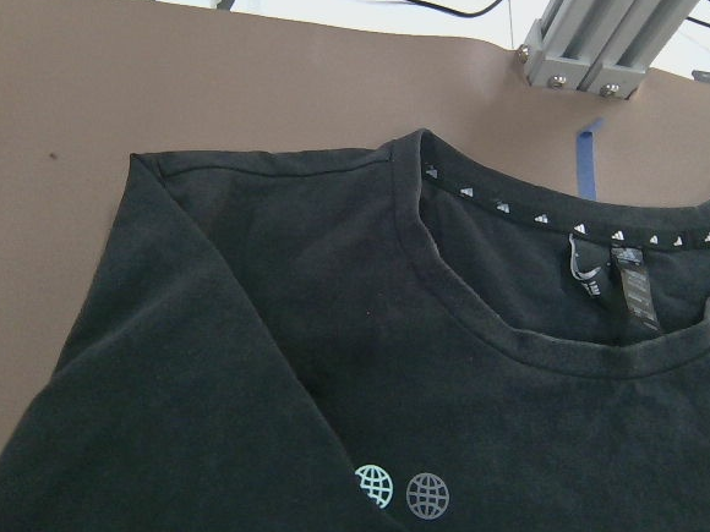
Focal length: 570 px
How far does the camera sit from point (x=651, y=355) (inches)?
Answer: Around 10.3 in.
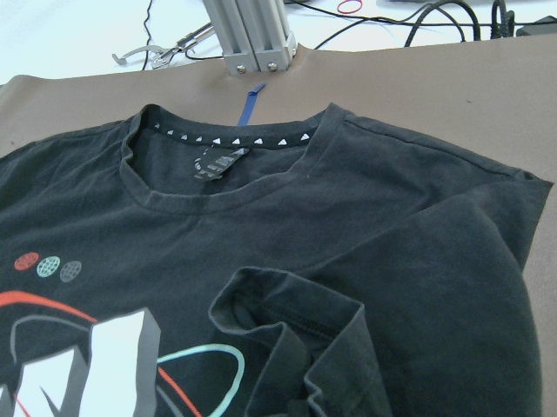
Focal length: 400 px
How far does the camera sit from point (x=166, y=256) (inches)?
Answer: Around 11.1 in.
